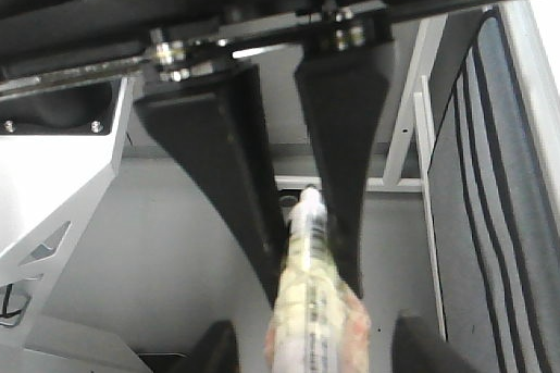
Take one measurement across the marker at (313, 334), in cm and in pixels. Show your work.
Real span ≈ 1.6 cm
Edge pixels: (268, 334), (342, 334)
Span in pixels = 342 − 268 = 74 px
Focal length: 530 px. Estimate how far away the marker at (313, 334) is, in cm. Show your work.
Depth = focal length × real span / span in pixels = 530 × 1.6 / 74 = 11.5 cm
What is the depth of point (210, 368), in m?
0.090
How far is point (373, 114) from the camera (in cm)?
12.3
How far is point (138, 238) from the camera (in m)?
1.225
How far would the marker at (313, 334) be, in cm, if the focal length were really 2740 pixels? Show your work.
Depth = focal length × real span / span in pixels = 2740 × 1.6 / 74 = 59.2 cm
